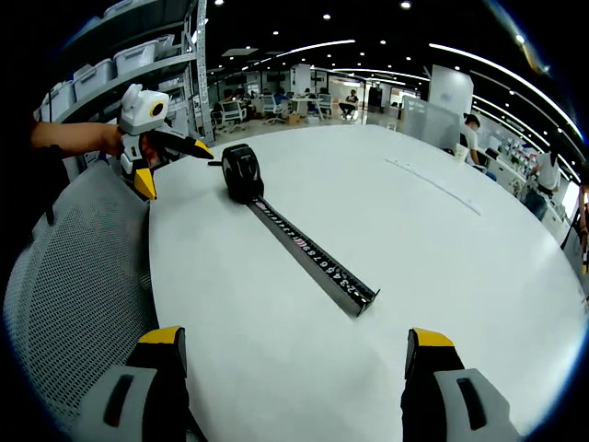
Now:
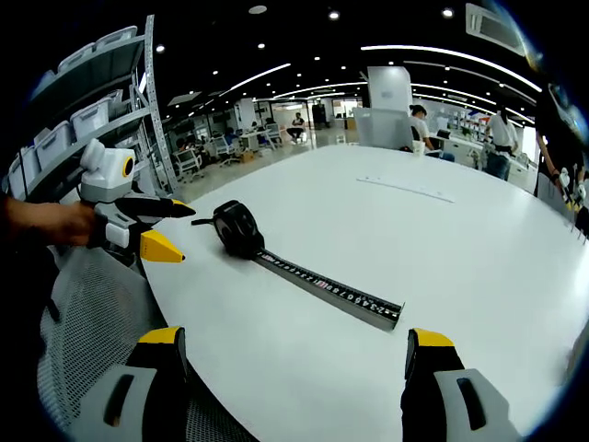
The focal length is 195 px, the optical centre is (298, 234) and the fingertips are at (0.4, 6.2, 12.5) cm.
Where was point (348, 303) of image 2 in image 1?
[318, 270]
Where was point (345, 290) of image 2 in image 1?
[321, 256]
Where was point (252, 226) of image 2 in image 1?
[254, 170]
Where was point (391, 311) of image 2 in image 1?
[361, 295]
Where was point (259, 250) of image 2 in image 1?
[255, 197]
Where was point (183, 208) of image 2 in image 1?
[203, 150]
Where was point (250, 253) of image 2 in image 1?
[247, 198]
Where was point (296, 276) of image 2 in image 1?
[280, 229]
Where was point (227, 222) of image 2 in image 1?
[231, 162]
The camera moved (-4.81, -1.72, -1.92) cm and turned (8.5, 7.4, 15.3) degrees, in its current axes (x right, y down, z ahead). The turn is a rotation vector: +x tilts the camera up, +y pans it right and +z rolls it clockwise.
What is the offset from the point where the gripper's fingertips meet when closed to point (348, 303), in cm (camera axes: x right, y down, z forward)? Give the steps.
Match in image 1: (318, 270)
Lens distortion: too large to triangulate
Depth by eye ≈ 20.9 cm
Right of the camera ≈ 5.8 cm
Down from the camera ≈ 8.0 cm
Offset = (right, down, depth) − fingertips = (5.8, 8.0, 20.9) − (0.4, 6.2, 12.5) = (5.4, 1.8, 8.4) cm
If I closed now, would that point be between the fingertips? no
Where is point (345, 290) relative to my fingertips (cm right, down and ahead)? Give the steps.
Match in image 1: (321, 256)
Lens distortion: small
With the camera's turn undone = (321, 256) rotated by (-8.5, -7.4, -15.3) degrees = (305, 282)
Parallax in x = 305 − 345 = -40 px
Pixels from centre = 305 − 298 = 7 px
Depth = (focal length × move right − pixels from centre × move ahead) ÷ parallax = (195 × (-4.81) − 7 × (-1.92)) ÷ (-40) = (-937.95 − (-13.44)) ÷ (-40) = -924.51 ÷ (-40) = 23.1 cm
Right of the camera ≈ 5.9 cm
Down from the camera ≈ 7.0 cm
Offset = (right, down, depth) − fingertips = (5.9, 7.0, 23.1) − (0.4, 6.2, 12.5) = (5.5, 0.8, 10.6) cm
If I closed now, would that point be between the fingertips? no
